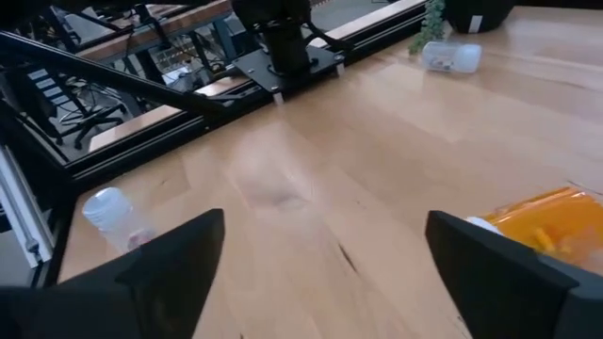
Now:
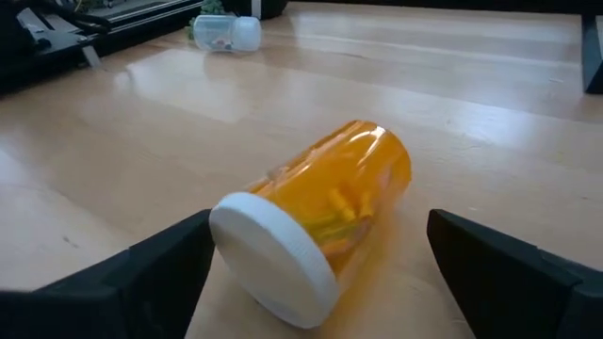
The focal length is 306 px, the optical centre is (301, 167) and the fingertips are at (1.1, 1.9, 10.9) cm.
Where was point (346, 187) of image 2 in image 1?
[550, 229]
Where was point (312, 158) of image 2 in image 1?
[526, 208]
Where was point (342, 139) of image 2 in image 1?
[552, 199]
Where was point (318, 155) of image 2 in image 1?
[531, 207]
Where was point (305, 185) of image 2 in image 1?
[518, 223]
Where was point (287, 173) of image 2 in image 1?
[507, 214]
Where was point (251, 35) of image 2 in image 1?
[471, 59]
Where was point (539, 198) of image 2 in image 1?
out of view
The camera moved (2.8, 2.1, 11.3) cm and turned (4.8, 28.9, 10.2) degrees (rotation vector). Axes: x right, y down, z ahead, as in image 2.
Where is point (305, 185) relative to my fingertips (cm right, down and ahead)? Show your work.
Match in image 1: (518, 223)
Lens distortion: too large to triangulate
Depth ≈ 9.1 cm
Right of the camera = (x - centre x) * depth / focal length = (305 - 301) * 9.1 / 306 = 0.1 cm
Down from the camera = (y - centre y) * depth / focal length = (185 - 167) * 9.1 / 306 = 0.5 cm
Offset = (right, down, depth) - fingertips = (0.1, 0.5, 9.1) - (1.1, 1.9, 10.9) = (-1.0, -1.4, -1.8) cm
Would the fingertips close on that exact spot? no
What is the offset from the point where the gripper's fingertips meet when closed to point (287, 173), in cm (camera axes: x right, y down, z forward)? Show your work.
Match in image 1: (507, 214)
Lens distortion: small
Corrected for the turn = (507, 214) rotated by (-4.8, -28.9, -10.2) degrees = (336, 212)
Shift in x = 336 - 287 = 49 px
Pixels from centre = 336 - 301 = 35 px
Depth = (focal length * move right - pixels from centre * move ahead) / shift = (306 * 2.8 - 35 * 11.3) / 49 = (856.8 - 395.5) / 49 = 461.3 / 49 = 9.4 cm
Right of the camera = (x - centre x) * depth / focal length = (287 - 301) * 9.4 / 306 = -0.4 cm
Down from the camera = (y - centre y) * depth / focal length = (173 - 167) * 9.4 / 306 = 0.2 cm
Offset = (right, down, depth) - fingertips = (-0.4, 0.2, 9.4) - (1.1, 1.9, 10.9) = (-1.5, -1.7, -1.5) cm
Would the fingertips close on that exact spot? no
